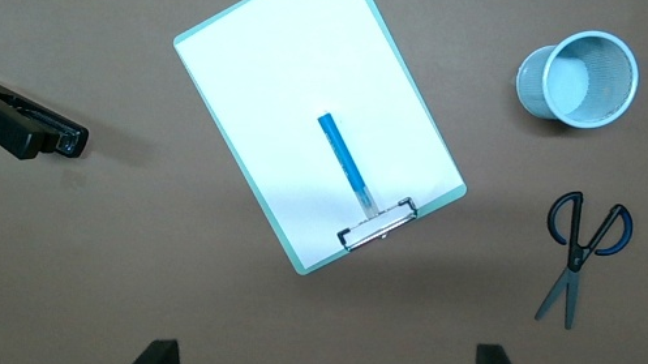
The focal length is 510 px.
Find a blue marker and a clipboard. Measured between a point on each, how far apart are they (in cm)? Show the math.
Blue marker: at (326, 119), depth ≈ 56.3 cm
Clipboard: at (300, 54), depth ≈ 56.8 cm
Gap across the image ≈ 8.0 cm
Depth gap = 56.8 − 56.3 = 0.5 cm
Distance = √(gap across the image² + depth gap²) = √(8.0² + 0.5²) = 8.0 cm
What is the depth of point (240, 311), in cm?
60.8
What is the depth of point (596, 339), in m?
0.600
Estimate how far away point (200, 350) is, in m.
0.615
